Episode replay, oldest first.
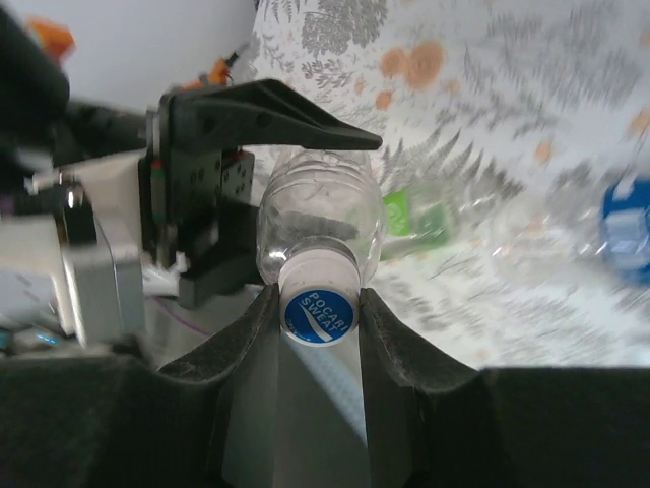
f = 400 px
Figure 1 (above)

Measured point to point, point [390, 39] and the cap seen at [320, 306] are 39.2 cm apart.
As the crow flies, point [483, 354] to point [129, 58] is 64.5 cm.
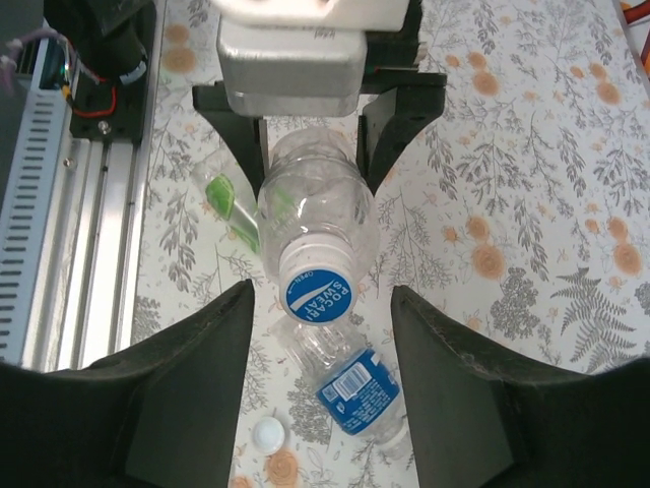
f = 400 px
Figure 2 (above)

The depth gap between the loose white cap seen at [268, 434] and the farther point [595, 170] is 17.6 cm.
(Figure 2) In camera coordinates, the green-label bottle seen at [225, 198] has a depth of 37.1 cm.
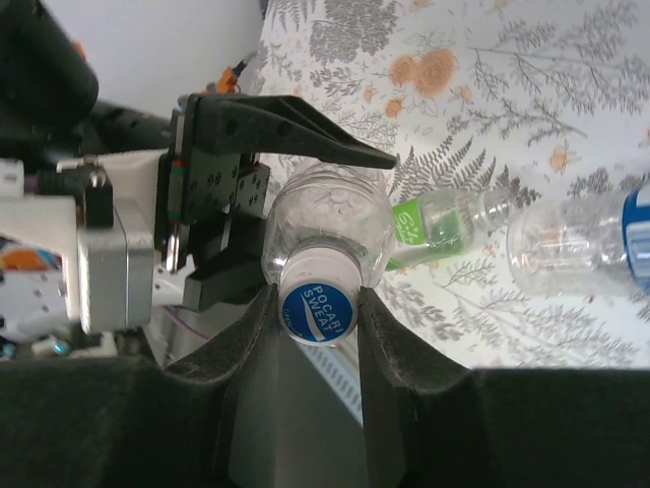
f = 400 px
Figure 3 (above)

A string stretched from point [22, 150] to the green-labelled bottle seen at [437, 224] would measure 28.0 cm.
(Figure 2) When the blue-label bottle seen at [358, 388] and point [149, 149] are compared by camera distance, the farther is point [149, 149].
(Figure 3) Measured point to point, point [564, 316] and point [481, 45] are 24.1 cm apart.
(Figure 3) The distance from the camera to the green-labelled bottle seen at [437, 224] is 32.9 cm.
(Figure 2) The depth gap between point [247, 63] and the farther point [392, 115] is 7.0 cm.
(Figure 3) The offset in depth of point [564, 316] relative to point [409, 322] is -11.3 cm.
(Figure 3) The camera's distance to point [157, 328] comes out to 104.7 cm.
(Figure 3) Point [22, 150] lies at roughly 20.4 cm from the camera.
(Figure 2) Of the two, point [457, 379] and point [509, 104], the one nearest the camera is point [457, 379].
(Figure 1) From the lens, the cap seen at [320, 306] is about 11.8 cm away.
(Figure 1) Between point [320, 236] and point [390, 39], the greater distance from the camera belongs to point [390, 39].
